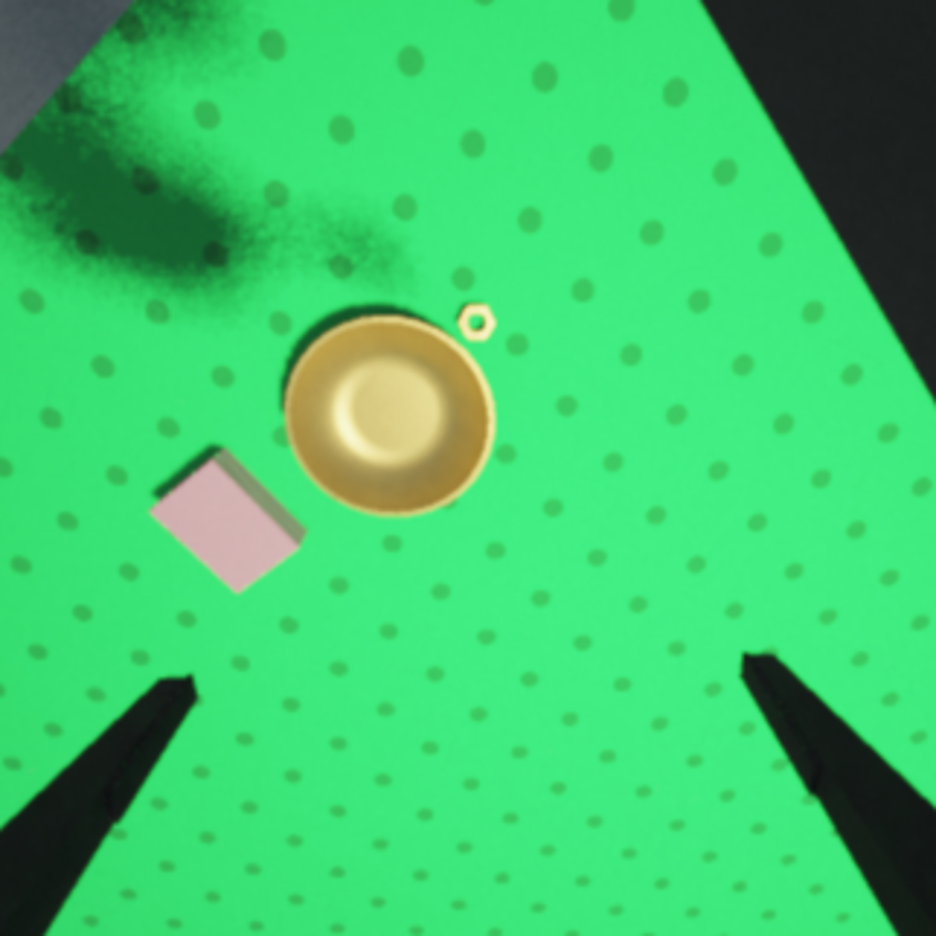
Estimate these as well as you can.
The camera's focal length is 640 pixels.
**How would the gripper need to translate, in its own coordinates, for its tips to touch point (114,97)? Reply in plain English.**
201 millimeters to the left, 159 millimeters up and 302 millimeters forward to get there.

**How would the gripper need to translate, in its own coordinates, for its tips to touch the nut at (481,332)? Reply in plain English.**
1 millimeter to the right, 30 millimeters up and 298 millimeters forward to get there.

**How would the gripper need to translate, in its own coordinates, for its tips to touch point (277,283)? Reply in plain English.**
124 millimeters to the left, 59 millimeters up and 306 millimeters forward to get there.

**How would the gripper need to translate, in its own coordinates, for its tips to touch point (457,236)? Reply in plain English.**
12 millimeters to the left, 86 millimeters up and 306 millimeters forward to get there.

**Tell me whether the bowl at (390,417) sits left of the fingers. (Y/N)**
Y.

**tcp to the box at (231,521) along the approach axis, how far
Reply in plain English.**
About 283 millimeters.

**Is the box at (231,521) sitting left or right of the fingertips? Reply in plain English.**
Should be left.

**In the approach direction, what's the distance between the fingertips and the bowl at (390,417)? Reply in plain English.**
Close to 305 millimeters.

